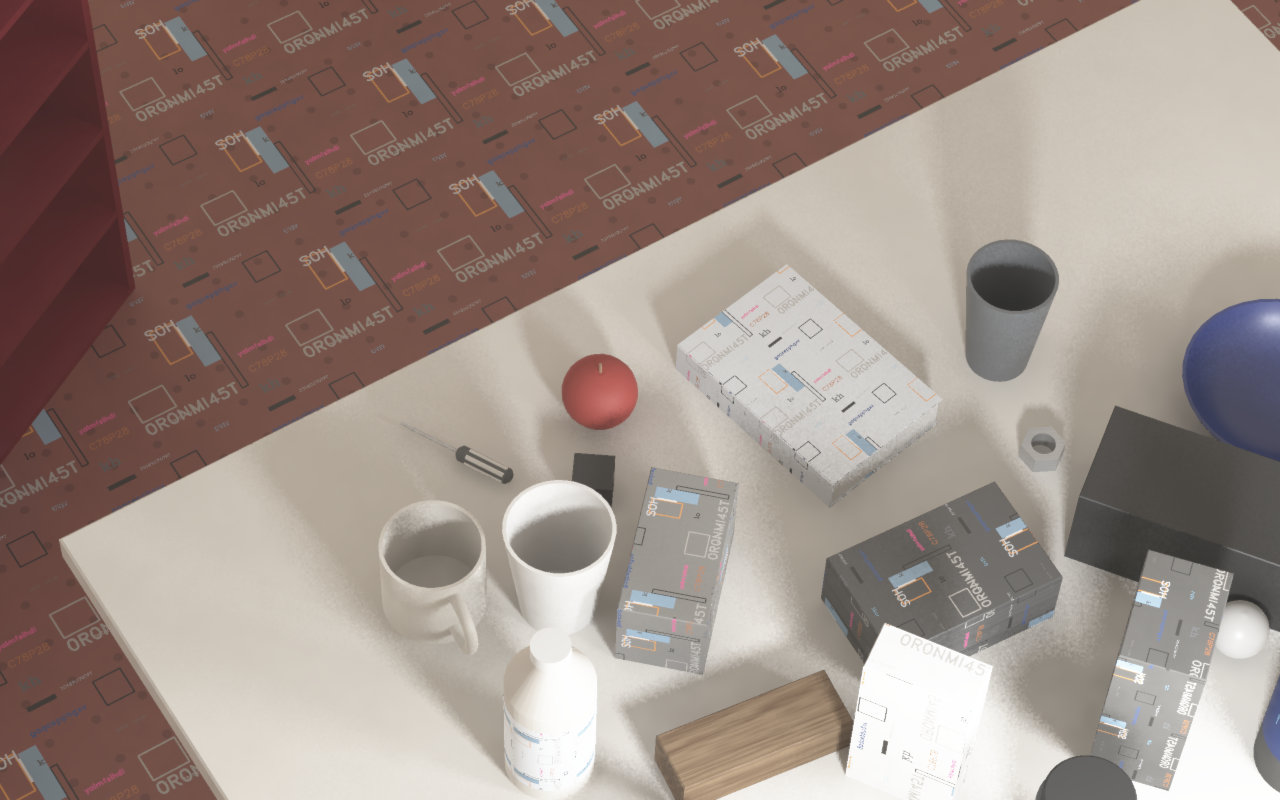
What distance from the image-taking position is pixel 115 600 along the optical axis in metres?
2.62

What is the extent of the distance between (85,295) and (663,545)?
1.25 metres

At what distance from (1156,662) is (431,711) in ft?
1.83

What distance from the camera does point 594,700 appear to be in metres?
2.45

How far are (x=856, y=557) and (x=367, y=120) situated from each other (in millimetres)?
1371

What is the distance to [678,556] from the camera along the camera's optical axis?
2.57m

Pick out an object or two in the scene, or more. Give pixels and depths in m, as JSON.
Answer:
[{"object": "mug", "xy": [434, 573], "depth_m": 2.639}]

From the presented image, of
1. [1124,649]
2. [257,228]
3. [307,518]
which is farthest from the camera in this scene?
[257,228]

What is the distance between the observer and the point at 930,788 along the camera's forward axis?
98.80 inches

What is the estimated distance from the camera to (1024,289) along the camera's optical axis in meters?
2.74

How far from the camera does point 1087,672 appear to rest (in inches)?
102.70

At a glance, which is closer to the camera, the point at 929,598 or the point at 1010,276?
the point at 929,598

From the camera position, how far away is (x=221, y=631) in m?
2.61

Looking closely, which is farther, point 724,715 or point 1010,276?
point 1010,276

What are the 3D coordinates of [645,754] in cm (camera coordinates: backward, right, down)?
(-255.7, 0.4, 27.1)

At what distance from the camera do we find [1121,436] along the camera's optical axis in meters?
2.63

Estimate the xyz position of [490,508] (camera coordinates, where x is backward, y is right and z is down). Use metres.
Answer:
(-2.679, -0.120, 0.087)

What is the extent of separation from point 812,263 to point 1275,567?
1.620ft
